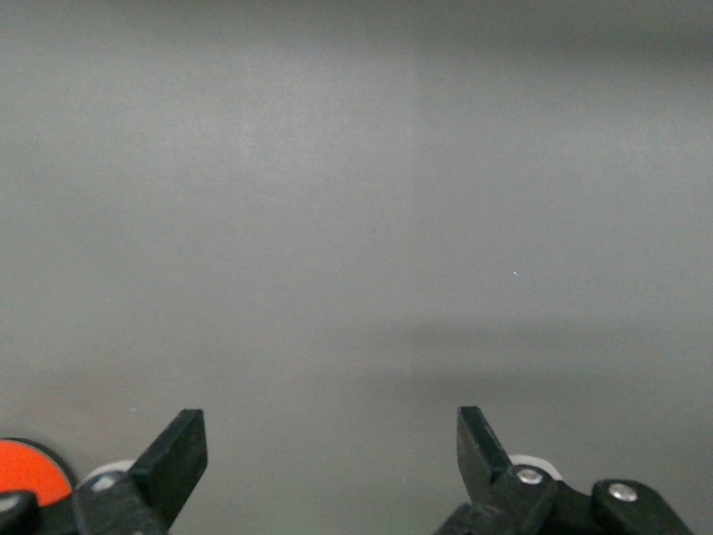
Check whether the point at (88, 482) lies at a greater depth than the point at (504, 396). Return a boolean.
false
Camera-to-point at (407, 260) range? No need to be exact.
559 mm
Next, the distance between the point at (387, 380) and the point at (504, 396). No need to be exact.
161 mm
